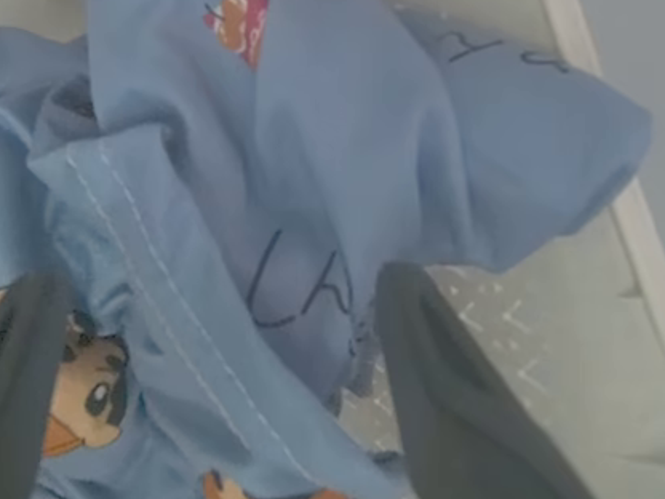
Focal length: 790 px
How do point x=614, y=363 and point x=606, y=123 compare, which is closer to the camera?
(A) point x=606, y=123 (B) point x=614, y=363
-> A
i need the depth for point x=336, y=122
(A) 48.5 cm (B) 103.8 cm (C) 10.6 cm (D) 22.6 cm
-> C
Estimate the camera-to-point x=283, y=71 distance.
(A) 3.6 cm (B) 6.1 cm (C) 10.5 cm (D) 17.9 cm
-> C
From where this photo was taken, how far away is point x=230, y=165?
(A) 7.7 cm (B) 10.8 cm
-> B
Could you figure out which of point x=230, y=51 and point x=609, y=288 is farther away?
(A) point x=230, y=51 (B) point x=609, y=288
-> B
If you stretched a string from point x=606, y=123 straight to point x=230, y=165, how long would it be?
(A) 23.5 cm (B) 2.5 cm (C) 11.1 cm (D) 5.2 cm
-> D
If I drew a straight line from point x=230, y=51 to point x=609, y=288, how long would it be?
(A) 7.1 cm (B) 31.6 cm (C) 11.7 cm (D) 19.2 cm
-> A
